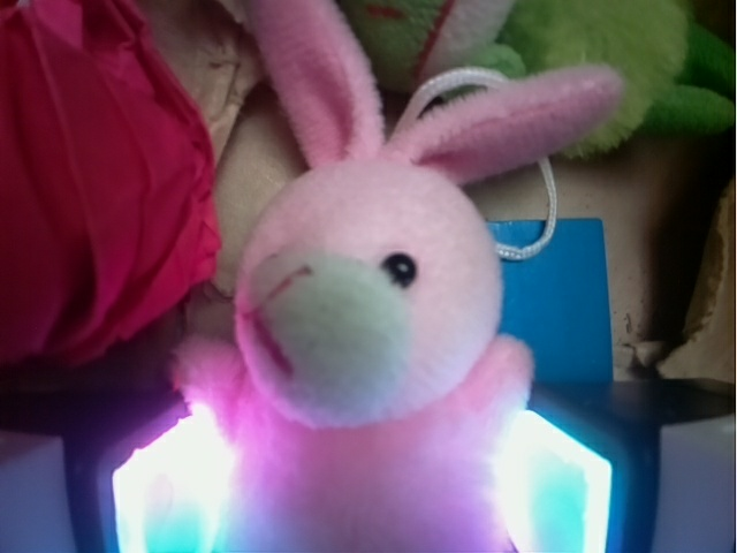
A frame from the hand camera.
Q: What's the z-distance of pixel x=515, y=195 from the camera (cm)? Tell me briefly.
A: The estimated depth of pixel x=515, y=195 from the camera is 9.8 cm.
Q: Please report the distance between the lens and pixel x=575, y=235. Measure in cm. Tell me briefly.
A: In this image, the depth of pixel x=575, y=235 is roughly 9.8 cm.
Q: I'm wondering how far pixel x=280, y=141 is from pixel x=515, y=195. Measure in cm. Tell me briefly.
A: The estimated distance from pixel x=280, y=141 to pixel x=515, y=195 is 6.2 cm.
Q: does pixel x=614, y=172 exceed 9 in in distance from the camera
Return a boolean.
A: false
